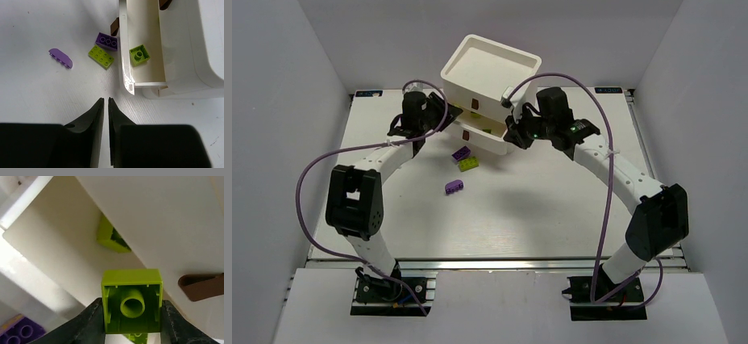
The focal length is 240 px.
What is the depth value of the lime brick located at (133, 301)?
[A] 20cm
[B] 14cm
B
